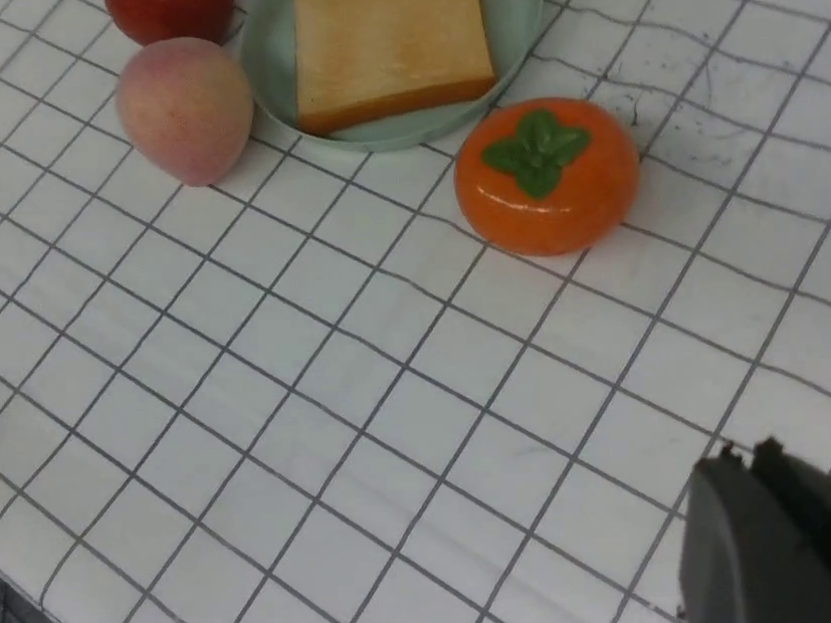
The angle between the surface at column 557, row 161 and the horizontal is 6 deg.
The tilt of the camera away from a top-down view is 30 deg.
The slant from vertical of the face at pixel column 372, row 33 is 86 deg.
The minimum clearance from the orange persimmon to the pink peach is 13.3 cm.
